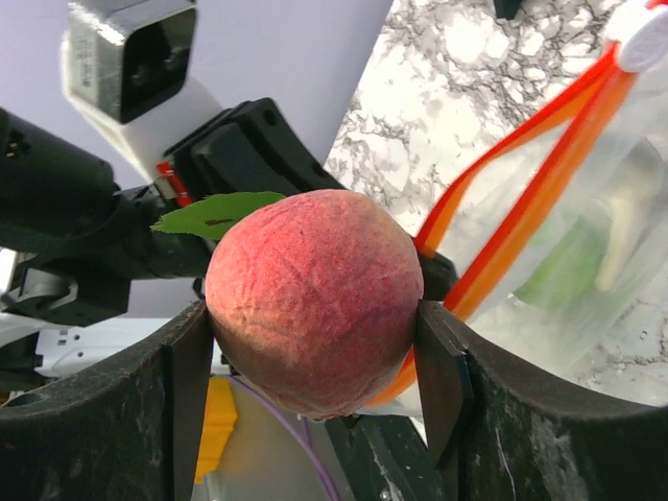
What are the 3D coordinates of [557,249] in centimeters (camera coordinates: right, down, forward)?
(17.4, 0.0, 34.7)

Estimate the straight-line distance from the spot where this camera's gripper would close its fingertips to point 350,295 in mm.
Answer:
30

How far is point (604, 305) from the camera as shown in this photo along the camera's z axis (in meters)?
0.31

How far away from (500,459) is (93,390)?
0.07 metres

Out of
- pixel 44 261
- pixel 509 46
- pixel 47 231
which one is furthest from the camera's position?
pixel 509 46

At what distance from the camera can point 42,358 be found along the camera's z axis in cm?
46.0

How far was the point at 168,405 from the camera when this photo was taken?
9.7 cm

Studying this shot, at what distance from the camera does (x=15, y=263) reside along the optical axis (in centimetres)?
29.8

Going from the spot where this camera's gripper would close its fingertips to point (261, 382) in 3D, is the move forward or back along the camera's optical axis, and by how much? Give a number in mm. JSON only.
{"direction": "back", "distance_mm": 21}

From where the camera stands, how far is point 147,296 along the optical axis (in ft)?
2.57

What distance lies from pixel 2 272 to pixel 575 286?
1.346ft

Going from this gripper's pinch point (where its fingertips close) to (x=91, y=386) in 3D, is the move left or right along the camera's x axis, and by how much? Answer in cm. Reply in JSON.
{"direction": "left", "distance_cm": 3.7}

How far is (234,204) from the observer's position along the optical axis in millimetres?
171

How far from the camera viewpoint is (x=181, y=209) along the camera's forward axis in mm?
171

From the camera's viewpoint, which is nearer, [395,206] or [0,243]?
[0,243]

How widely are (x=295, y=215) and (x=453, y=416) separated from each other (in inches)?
2.63

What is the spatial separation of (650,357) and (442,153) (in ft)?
0.91

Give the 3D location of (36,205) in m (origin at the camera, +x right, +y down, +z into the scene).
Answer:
(-0.134, -0.020, 0.203)

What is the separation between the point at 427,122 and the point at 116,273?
1.225 feet

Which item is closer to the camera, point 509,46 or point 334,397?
point 334,397

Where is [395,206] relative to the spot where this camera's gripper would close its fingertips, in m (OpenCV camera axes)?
(0.078, -0.072, 0.388)

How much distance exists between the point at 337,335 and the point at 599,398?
0.215 feet

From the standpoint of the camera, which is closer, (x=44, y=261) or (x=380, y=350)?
(x=380, y=350)

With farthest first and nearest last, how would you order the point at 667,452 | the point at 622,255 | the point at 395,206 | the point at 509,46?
1. the point at 395,206
2. the point at 509,46
3. the point at 622,255
4. the point at 667,452

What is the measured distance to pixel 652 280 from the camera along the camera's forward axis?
0.28 meters

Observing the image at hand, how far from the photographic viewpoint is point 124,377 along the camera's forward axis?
0.08 m

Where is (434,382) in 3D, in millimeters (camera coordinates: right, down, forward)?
(26, 35, 118)
